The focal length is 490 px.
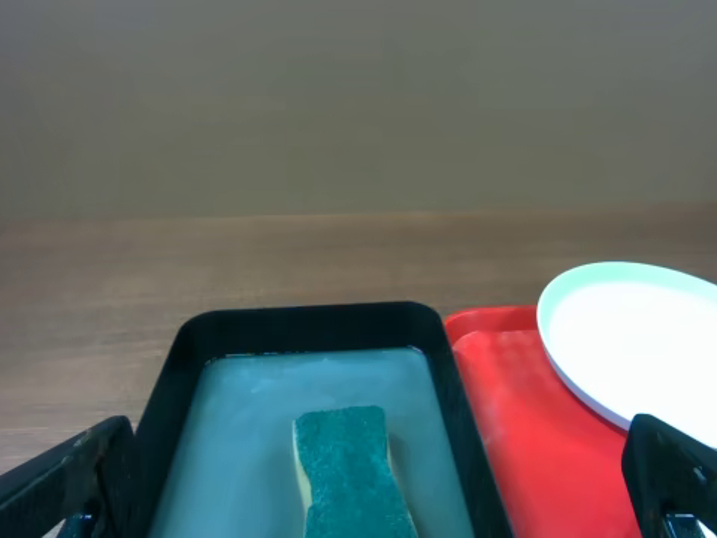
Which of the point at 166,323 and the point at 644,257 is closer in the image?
the point at 166,323

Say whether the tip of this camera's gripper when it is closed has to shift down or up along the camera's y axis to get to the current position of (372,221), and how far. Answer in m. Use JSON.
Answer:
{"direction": "up", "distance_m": 0.091}

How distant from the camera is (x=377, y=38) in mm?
528

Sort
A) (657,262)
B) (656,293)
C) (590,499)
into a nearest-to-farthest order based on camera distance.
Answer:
(590,499), (656,293), (657,262)

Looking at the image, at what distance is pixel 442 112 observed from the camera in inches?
22.38

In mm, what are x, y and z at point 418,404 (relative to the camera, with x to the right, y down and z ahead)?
(41, 91, 324)

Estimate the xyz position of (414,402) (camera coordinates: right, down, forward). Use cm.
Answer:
(3.8, 9.0, 32.6)

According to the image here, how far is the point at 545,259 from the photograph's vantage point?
50.0 cm

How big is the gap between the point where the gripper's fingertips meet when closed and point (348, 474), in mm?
169

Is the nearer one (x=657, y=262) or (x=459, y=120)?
(x=657, y=262)

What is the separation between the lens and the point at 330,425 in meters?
0.275

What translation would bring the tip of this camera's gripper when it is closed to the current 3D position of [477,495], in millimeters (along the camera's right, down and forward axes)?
(57, 83, 151)

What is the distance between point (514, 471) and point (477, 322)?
13.5cm

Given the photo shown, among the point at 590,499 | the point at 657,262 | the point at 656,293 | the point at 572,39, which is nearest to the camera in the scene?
the point at 590,499

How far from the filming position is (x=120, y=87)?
54.8cm

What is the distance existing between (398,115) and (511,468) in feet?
1.370

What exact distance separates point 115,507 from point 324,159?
0.534 meters

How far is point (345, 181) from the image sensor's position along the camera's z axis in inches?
23.91

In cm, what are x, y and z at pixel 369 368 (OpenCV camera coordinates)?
(0.9, 7.3, 35.7)

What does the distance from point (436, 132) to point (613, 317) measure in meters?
0.304

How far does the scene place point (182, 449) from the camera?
0.984 feet

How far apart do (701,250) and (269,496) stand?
20.03 inches

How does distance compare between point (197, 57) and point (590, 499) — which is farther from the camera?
point (197, 57)

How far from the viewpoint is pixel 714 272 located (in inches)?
18.39

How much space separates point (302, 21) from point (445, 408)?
0.426 m

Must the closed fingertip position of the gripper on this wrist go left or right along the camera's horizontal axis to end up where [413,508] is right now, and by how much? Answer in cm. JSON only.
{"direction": "right", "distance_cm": 2.5}

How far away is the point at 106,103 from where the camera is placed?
55.6 centimetres
